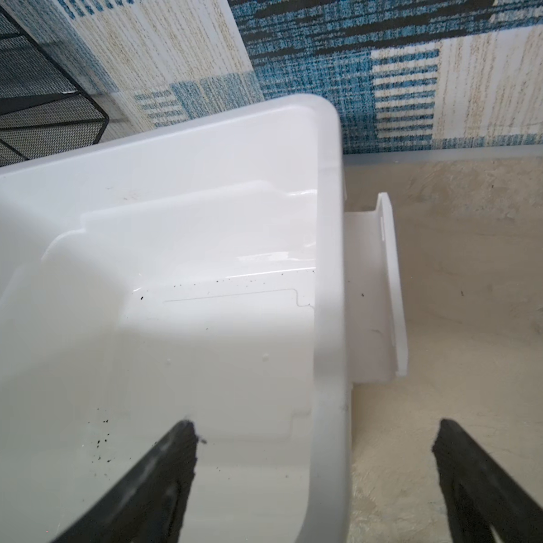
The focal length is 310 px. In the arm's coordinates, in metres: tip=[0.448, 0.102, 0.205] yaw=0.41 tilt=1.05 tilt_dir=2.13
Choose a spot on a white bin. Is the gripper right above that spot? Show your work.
White bin: pixel (120, 291)
Spot straight below the gripper: (324, 445)
Gap right in the picture ≈ -0.297 m
Gap up in the picture ≈ 0.176 m
Picture right, in the arm's axes = (cos(yaw), sin(yaw)) = (cos(0.41), sin(0.41)) = (0.917, 0.399)
Picture up, in the arm's axes = (-sin(yaw), cos(yaw)) = (-0.399, 0.917)
Move = gap right × picture right + gap up × picture up = -0.297 × (0.917, 0.399) + 0.176 × (-0.399, 0.917) = (-0.343, 0.043) m
Target = tip + move = (0.448, 0.102) + (-0.343, 0.043) = (0.105, 0.145) m
Length of the move = √((-0.343)² + 0.043²) = 0.346 m
Lined up (within 0.02 m)? 0.346 ≥ 0.02, so no
